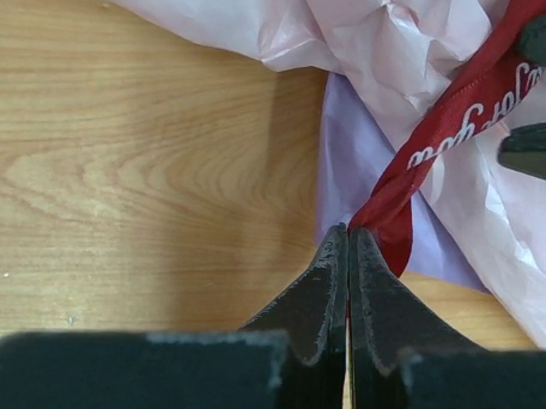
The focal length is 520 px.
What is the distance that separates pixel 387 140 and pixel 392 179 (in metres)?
0.023

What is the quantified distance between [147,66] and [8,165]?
0.054 m

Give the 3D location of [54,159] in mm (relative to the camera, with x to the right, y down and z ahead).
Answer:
(-71, -15, 182)

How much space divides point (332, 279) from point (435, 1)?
7.2 centimetres

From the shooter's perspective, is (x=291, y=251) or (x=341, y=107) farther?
(x=291, y=251)

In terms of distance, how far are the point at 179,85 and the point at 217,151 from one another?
0.026m

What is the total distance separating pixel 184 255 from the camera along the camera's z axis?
0.192 meters

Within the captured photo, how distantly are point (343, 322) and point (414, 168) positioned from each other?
6.7 centimetres

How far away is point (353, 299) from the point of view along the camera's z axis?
9.5 cm

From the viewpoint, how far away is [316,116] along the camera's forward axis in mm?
197

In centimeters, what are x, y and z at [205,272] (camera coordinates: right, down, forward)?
(-2.3, 2.4, 19.4)

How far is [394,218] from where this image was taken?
0.148 metres

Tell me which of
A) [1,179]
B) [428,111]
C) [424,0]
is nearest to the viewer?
[424,0]

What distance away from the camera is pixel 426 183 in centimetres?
16.2

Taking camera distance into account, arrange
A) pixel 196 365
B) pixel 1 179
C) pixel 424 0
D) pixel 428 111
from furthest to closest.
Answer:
pixel 1 179 → pixel 428 111 → pixel 424 0 → pixel 196 365

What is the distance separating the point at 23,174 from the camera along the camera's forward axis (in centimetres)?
18.1

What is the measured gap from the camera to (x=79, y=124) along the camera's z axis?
183 millimetres

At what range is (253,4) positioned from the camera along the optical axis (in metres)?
0.136

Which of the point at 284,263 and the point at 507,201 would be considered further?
the point at 284,263

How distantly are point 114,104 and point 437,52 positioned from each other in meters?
0.110

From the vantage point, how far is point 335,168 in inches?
6.50

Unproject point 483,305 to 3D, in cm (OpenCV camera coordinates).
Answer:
(9.2, 4.5, 21.8)

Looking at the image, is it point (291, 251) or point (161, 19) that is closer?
point (161, 19)
